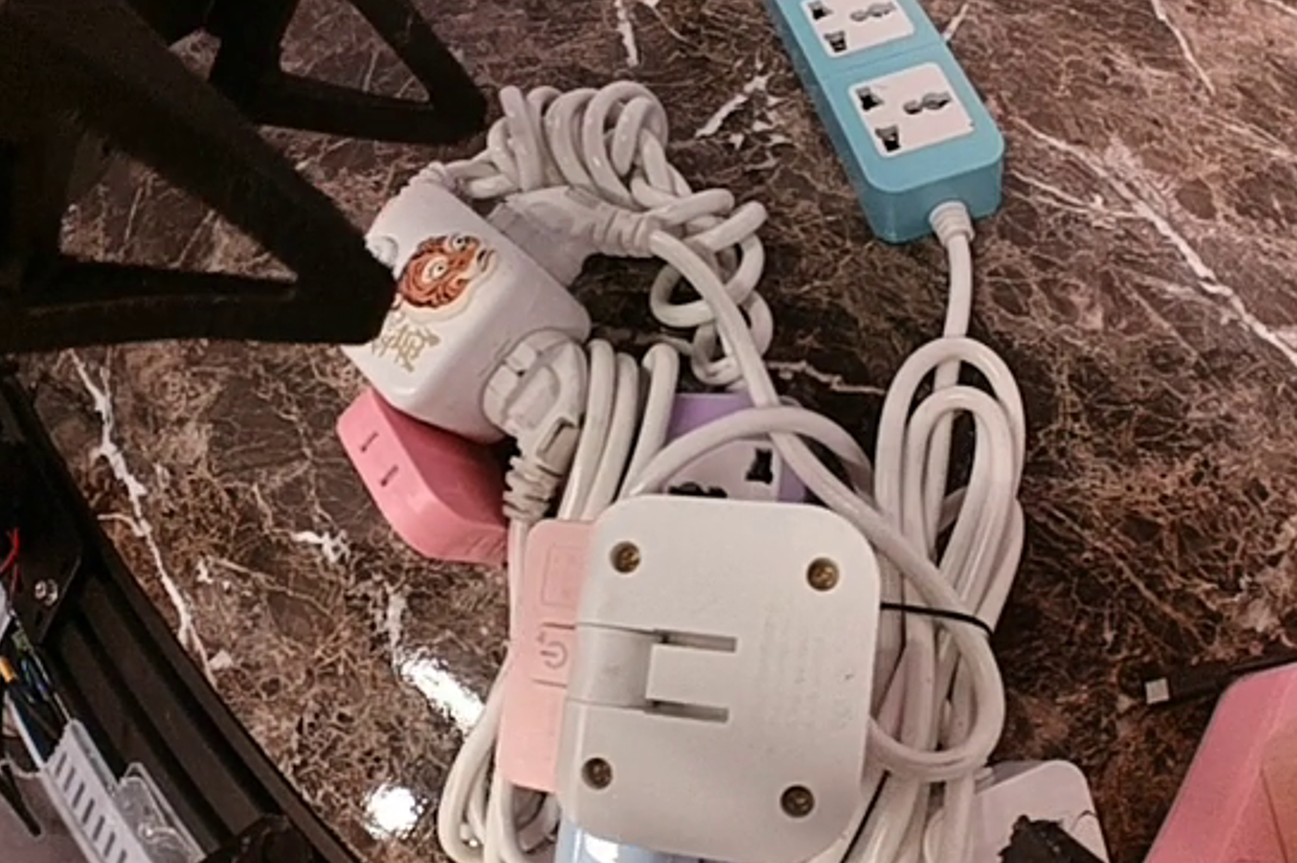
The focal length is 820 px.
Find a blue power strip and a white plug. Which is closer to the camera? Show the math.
Blue power strip: pixel (880, 60), depth ≈ 25.4 cm
White plug: pixel (711, 678), depth ≈ 13.9 cm
Comparison: 13.9 < 25.4
Closer: white plug
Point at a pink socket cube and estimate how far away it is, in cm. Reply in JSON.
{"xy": [535, 666], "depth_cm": 16.6}
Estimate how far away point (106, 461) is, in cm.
36.0
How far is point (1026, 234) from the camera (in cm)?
25.3
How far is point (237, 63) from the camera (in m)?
0.171
